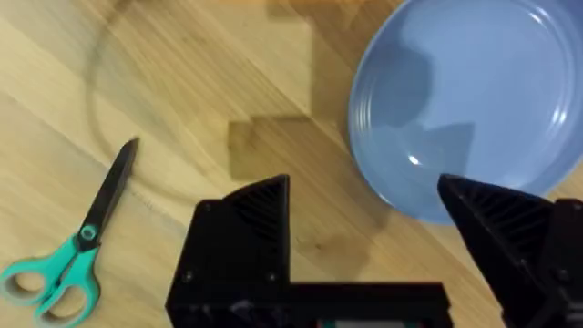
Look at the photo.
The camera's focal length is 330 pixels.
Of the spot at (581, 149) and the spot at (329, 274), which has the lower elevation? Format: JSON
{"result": "spot at (329, 274)"}

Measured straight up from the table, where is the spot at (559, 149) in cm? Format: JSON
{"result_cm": 1.6}

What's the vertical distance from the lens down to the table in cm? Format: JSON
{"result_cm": 25.3}

